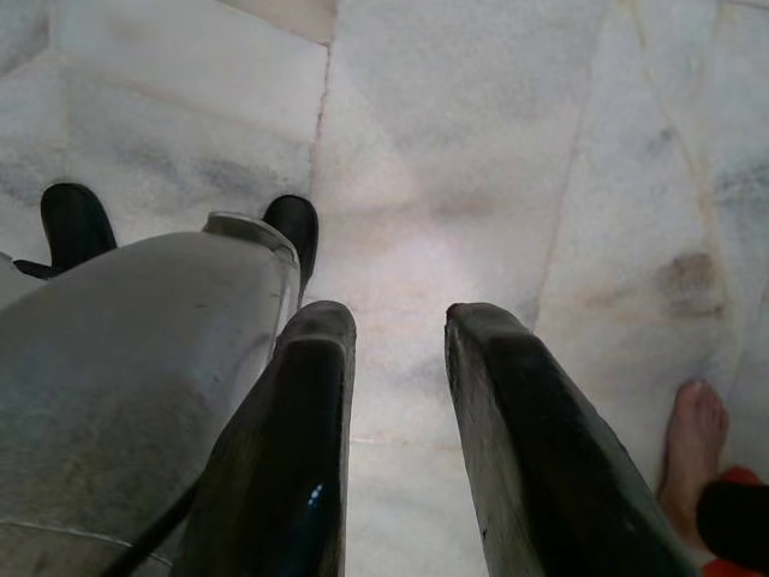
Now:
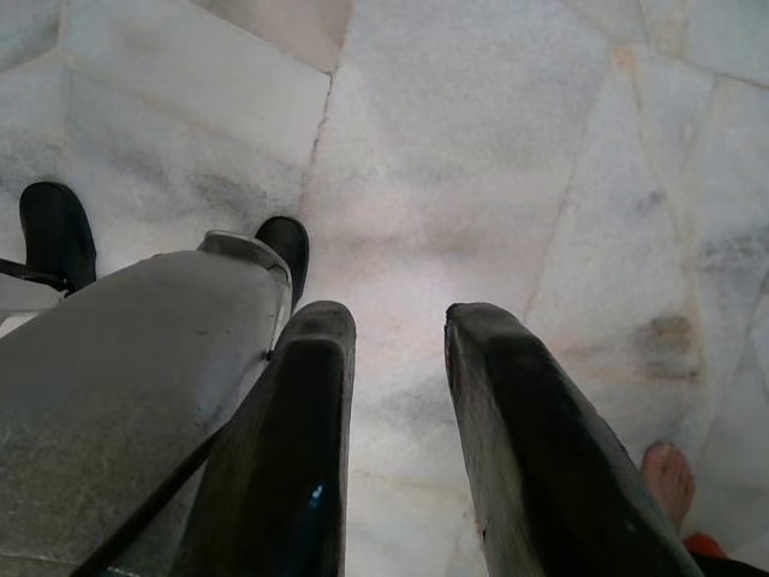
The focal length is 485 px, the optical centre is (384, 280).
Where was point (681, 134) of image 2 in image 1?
[688, 66]
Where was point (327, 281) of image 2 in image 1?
[342, 256]
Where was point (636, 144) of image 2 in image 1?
[642, 83]
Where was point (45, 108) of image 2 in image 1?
[45, 111]
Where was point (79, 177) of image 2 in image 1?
[88, 177]
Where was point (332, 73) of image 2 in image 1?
[328, 44]
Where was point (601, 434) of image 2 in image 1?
on the gripper
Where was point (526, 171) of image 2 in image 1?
[534, 122]
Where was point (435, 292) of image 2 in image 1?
[455, 255]
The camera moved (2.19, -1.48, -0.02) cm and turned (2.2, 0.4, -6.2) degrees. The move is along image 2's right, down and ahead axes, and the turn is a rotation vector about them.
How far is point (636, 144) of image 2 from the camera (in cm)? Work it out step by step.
In image 1: (642, 83)
Lens distortion: small
Corrected for the turn = (642, 83) rotated by (-2.2, -0.4, 6.2) degrees = (653, 133)
Parallax in x = 653 − 636 = 17 px
Pixels from centre = 653 − 384 = 269 px
Depth = (focal length × move right − pixels from centre × move ahead) / parallax = (485 × 2.19 − 269 × (-0.02)) / 17 = (1062.15 − (-5.38)) / 17 = 1067.53 / 17 = 62.8 cm
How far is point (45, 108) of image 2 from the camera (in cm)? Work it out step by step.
In image 1: (45, 111)
Lens distortion: small
Corrected for the turn = (45, 111) rotated by (-2.2, -0.4, 6.2) degrees = (64, 96)
Parallax in x = 64 − 45 = 19 px
Pixels from centre = 64 − 384 = -320 px
Depth = (focal length × move right − pixels from centre × move ahead) / parallax = (485 × 2.19 − (-320) × (-0.02)) / 19 = (1062.15 − 6.4) / 19 = 1055.75 / 19 = 55.6 cm
